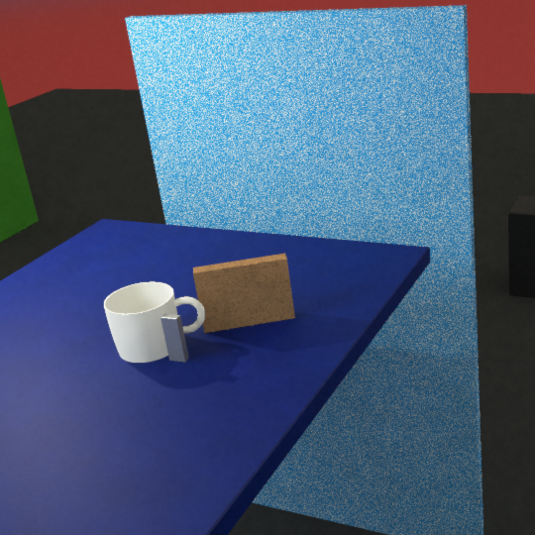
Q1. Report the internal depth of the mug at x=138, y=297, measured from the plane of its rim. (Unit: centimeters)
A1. 7.5

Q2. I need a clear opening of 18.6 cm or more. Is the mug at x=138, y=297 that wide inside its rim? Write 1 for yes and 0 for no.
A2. 0

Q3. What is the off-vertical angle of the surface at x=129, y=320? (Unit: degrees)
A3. 1

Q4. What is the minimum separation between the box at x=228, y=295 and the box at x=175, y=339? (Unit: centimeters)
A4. 6.6

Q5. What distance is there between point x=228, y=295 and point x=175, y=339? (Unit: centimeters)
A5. 10.4

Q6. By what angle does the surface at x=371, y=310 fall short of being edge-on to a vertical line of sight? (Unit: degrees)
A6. 89

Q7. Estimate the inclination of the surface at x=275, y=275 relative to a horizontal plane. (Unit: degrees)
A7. 90

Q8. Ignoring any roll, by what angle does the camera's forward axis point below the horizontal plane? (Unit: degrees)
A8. 25

